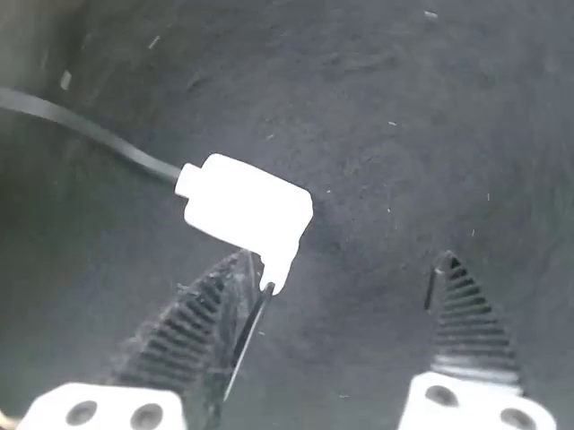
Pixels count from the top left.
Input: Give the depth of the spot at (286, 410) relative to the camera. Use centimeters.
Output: 22.1 cm
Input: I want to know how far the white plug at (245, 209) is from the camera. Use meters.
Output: 0.164 m
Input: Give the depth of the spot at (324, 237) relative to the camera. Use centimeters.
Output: 19.3 cm
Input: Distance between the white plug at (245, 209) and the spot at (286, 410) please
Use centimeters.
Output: 12.4 cm
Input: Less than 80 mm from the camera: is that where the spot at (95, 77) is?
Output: no
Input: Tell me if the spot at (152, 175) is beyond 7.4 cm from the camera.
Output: yes
